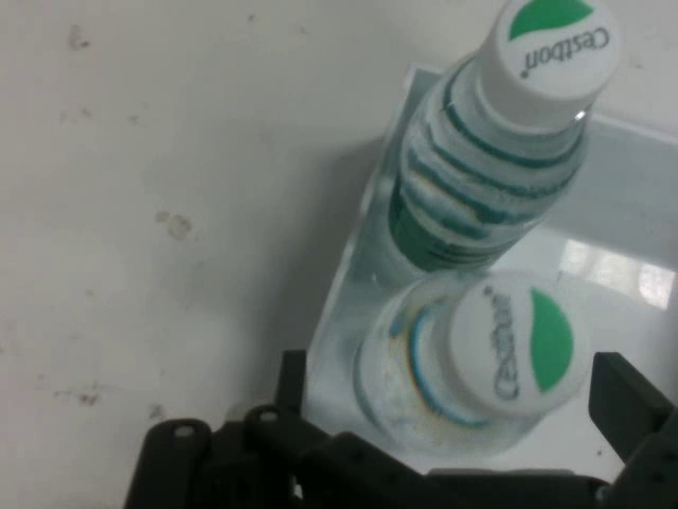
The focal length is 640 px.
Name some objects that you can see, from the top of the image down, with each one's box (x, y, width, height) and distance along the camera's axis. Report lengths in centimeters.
1. clear plastic water bottle: [389, 0, 232, 271], 17.8 cm
2. clear plastic box: [304, 68, 374, 412], 33.5 cm
3. clear plastic water bottle: [354, 273, 237, 185], 13.6 cm

